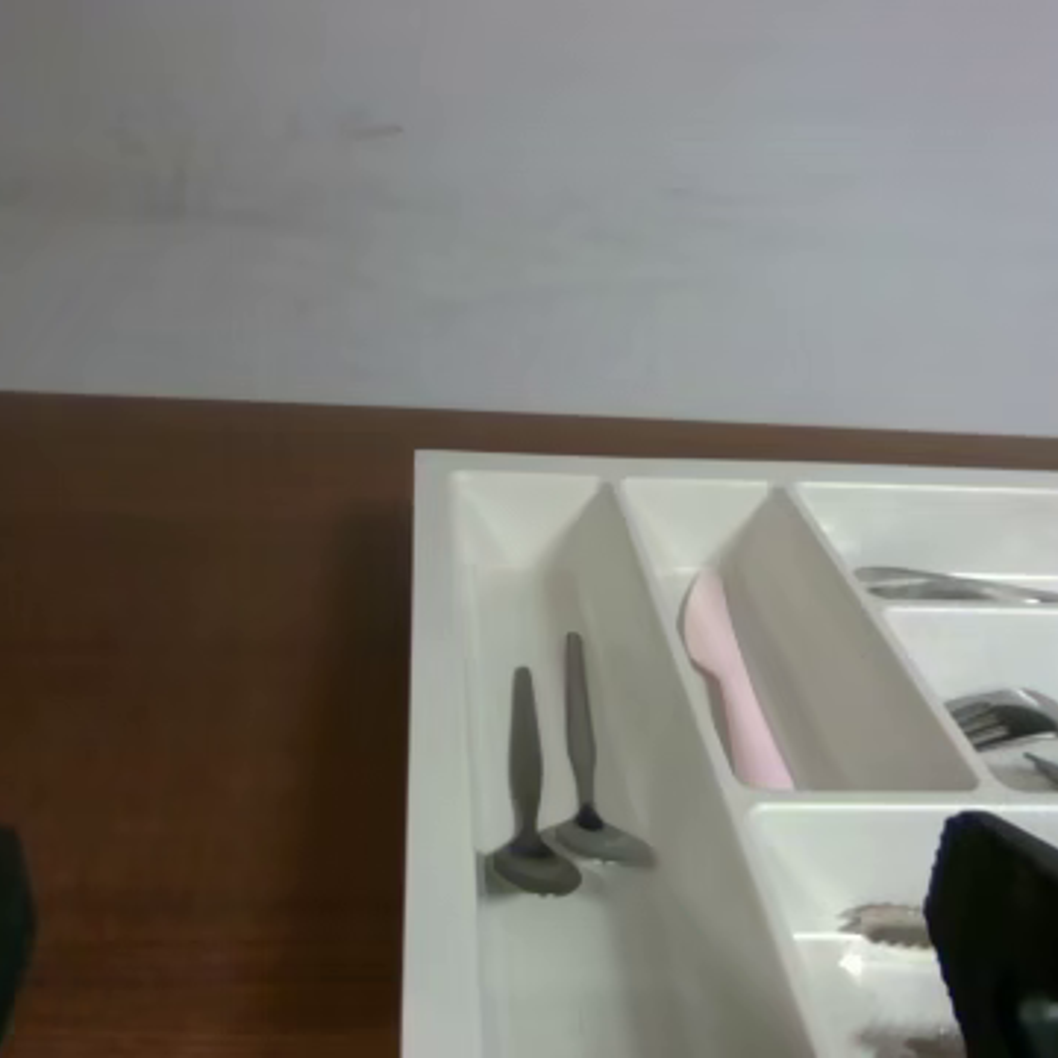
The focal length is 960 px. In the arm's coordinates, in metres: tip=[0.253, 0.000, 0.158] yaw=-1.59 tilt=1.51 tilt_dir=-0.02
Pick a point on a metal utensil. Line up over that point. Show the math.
Metal utensil: at (1009, 715)
Where the gripper would land: below the image
Gap right in the image: about 0.214 m
Gap up in the image: about 0.218 m
Image right, in the arm's axes = (cos(yaw), sin(yaw)) = (cos(-1.59), sin(-1.59)) = (-0.019, -1.000)
Image up, in the arm's axes = (-sin(yaw), cos(yaw)) = (1.000, -0.019)
Move = gap right * image right + gap up * image up = 0.214 * (-0.019, -1.000) + 0.218 * (1.000, -0.019) = (0.214, -0.218) m
Target = tip + move = (0.253, 0.000) + (0.214, -0.218) = (0.467, -0.218) m
Length of the move = sqrt(0.214^2 + (-0.218)^2) = 0.305 m
Lined up before the move (within 0.02 m)? 0.305 >= 0.02, so no
